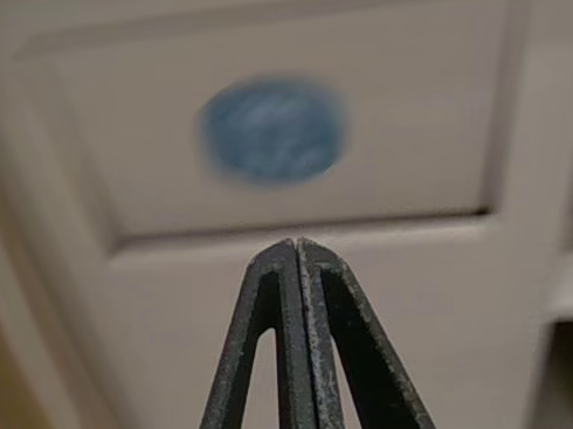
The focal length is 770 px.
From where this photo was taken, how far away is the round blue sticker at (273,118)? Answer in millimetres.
522 mm
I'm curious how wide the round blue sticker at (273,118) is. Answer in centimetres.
9.8 cm
